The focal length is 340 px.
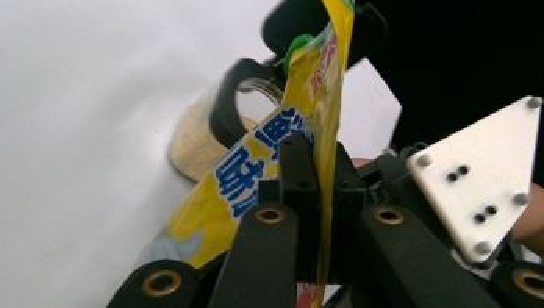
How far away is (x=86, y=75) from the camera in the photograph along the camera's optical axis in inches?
10.01

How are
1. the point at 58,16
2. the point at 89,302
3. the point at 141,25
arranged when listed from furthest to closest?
the point at 141,25
the point at 58,16
the point at 89,302

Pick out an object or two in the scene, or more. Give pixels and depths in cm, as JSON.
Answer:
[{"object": "jar", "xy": [194, 130], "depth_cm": 26.2}]

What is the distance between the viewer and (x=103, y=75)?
0.263m

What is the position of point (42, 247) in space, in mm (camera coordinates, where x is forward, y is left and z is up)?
(201, 137, -56)

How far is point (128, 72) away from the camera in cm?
27.8

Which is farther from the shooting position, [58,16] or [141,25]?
[141,25]

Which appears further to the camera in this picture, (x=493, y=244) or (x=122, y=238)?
(x=122, y=238)

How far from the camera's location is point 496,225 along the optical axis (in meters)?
0.160

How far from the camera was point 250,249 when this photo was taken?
64mm

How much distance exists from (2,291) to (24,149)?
8.4 cm

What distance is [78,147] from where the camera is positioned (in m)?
0.233

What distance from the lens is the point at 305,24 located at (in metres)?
0.242

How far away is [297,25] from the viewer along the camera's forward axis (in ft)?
0.799

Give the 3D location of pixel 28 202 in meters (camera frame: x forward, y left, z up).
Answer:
(0.204, 0.147, -0.029)

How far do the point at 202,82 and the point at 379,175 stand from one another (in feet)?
0.630

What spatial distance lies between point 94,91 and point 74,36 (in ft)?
0.153

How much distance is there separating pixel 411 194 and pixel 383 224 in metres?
0.123
